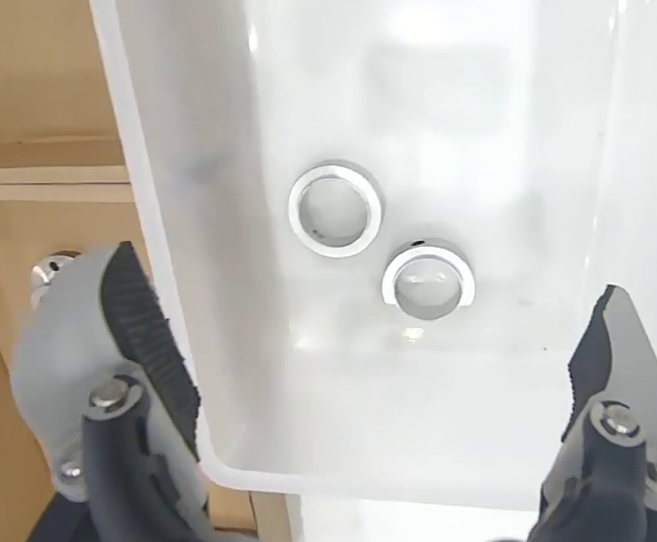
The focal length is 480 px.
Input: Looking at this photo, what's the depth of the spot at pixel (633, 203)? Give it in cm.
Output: 22 cm.
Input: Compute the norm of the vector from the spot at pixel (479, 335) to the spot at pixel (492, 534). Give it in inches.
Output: 7 in.
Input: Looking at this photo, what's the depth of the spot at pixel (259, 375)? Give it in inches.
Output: 10 in.
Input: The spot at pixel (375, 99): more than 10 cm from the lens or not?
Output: Yep.
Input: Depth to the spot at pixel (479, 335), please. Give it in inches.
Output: 10 in.
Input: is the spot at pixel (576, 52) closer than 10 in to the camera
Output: Yep.
